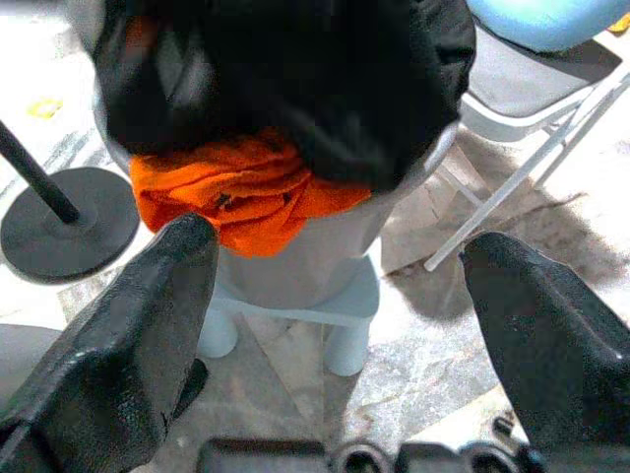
the orange garment near (237, 192) further from lens than the surface at (152, 263)
Format: JSON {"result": true}
what is distance between the surface at (491, 179) and the orange garment near (237, 192)
(Unit: millimetres) Format: JSON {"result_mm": 959}
Looking at this photo, is the surface at (188, 98) or the surface at (491, 179) farther from where the picture was taken? Format: JSON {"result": "surface at (491, 179)"}
Kindly provide the distance between the surface at (378, 411) and the surface at (256, 338). (Unit: millimetres) Format: JSON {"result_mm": 276}
How long would a straight line from the surface at (62, 43) to the surface at (152, 263) be (millimetres)? Format: JSON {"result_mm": 1475}
How far off is the surface at (256, 338) from whoever took this picture (millimetres)? Format: JSON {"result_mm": 819}
How much further away from here is the surface at (378, 411) than the surface at (157, 91) (millimetres)? Format: JSON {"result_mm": 540}
